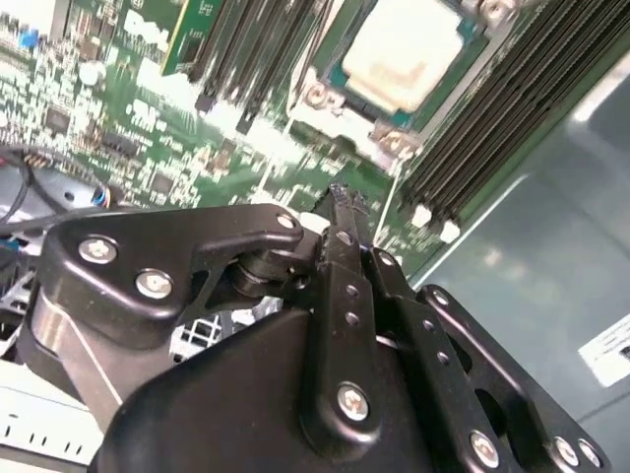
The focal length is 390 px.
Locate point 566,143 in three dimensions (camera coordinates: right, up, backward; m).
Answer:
(0.125, 0.045, -0.190)

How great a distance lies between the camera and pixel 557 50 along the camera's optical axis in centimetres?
17.7

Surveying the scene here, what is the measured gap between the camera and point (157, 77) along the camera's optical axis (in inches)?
7.31

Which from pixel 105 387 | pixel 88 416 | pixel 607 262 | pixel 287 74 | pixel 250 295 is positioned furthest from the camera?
pixel 88 416

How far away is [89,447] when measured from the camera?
220 millimetres

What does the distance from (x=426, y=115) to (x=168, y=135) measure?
0.13 meters

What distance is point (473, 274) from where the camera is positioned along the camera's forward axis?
20.9cm

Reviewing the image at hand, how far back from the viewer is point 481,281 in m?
0.20

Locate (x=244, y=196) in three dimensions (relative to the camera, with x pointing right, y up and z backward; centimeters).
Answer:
(-3.9, 2.2, -22.2)

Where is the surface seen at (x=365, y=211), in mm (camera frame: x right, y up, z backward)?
(21, 9, -155)

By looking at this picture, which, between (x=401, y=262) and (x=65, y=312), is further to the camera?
(x=401, y=262)

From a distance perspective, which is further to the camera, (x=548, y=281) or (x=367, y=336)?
(x=548, y=281)

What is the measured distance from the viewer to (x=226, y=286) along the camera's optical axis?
10.8cm

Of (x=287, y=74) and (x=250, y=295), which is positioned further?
(x=287, y=74)

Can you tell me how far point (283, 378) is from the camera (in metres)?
0.07

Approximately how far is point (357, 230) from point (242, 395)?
0.09m

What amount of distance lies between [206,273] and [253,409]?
0.04 metres

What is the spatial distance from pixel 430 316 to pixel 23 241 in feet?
0.84

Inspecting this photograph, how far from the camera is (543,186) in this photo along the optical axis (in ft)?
0.63

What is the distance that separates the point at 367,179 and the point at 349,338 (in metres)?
0.15

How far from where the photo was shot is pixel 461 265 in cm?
22.2

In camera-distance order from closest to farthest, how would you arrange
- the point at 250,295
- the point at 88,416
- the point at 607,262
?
the point at 250,295 < the point at 607,262 < the point at 88,416

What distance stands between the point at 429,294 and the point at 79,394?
9.3cm
